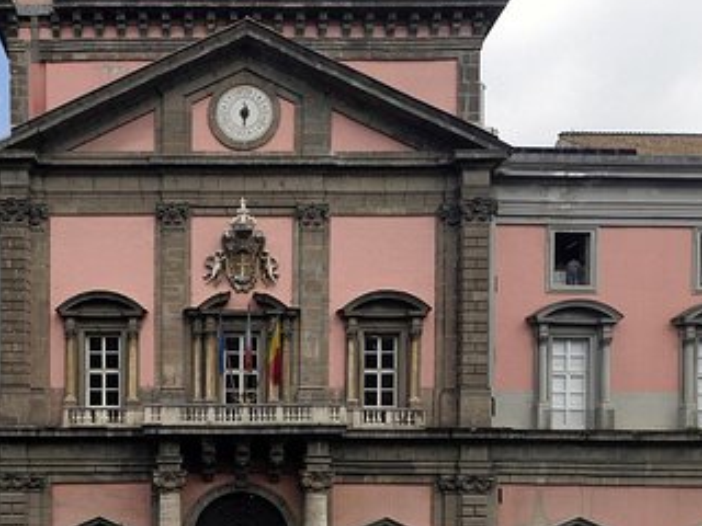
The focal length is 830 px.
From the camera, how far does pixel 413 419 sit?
2802 cm

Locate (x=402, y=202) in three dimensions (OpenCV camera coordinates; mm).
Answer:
(1708, -2047, 28789)

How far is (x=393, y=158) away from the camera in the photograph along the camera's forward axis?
28590 mm

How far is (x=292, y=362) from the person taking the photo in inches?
1099

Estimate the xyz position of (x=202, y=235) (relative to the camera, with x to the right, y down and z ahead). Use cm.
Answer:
(-506, -93, 2793)

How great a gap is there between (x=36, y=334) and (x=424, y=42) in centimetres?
1684

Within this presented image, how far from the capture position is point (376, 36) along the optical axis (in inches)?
1175

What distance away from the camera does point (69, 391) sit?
88.7 ft

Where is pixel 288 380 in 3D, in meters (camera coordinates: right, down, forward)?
(-2.14, 3.97, 27.79)

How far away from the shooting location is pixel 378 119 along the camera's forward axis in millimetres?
28729

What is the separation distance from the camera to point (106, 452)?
2687 centimetres

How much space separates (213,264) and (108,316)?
398 cm

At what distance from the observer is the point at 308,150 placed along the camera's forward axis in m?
28.5

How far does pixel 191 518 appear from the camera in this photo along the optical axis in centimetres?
2705

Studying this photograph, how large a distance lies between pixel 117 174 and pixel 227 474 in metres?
10.8

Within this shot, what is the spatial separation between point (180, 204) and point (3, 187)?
6.02 m

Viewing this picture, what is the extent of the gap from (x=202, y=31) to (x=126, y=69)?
118 inches

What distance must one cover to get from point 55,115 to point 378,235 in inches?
455
